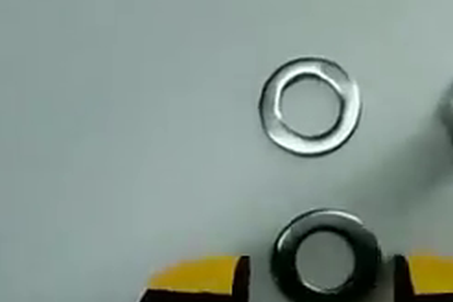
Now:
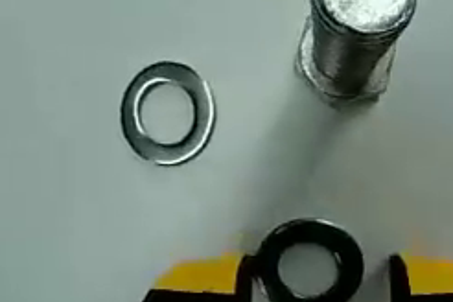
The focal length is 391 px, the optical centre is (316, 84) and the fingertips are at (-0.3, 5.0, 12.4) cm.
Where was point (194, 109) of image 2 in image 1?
[339, 112]
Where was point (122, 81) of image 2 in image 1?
[272, 60]
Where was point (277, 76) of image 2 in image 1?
[420, 109]
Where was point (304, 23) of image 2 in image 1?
out of view
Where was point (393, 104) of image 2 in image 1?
out of view
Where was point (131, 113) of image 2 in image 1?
[273, 93]
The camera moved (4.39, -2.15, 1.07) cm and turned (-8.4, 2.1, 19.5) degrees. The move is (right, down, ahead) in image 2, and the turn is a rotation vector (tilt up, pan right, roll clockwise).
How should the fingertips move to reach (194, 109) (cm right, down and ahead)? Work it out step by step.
In image 1: (339, 112)
Lens distortion: small
Without the rotation = (339, 112) rotated by (8.4, -2.1, -19.5) degrees = (323, 49)
Disparity in x = 323 − 194 = 129 px
Pixels from centre = 323 − 316 = 7 px
Depth = (focal length × move right − pixels from centre × move ahead) / disparity = (391 × 4.39 − 7 × 1.07) / 129 = (1716.49 − 7.49) / 129 = 1709 / 129 = 13.2 cm
Right of the camera ≈ -4.3 cm
Down from the camera ≈ 0.9 cm
Offset = (right, down, depth) − fingertips = (-4.3, 0.9, 13.2) − (-0.3, 5.0, 12.4) = (-4.0, -4.1, 0.8) cm
Is that point where the fingertips would close? no
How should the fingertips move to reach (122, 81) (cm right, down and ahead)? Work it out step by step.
In image 1: (272, 60)
Lens distortion: too large to triangulate
Depth by eye ≈ 13.2 cm
Right of the camera ≈ -7.2 cm
Down from the camera ≈ -0.1 cm
Offset = (right, down, depth) − fingertips = (-7.2, -0.1, 13.2) − (-0.3, 5.0, 12.4) = (-6.9, -5.1, 0.8) cm
Is that point where the fingertips would close? no
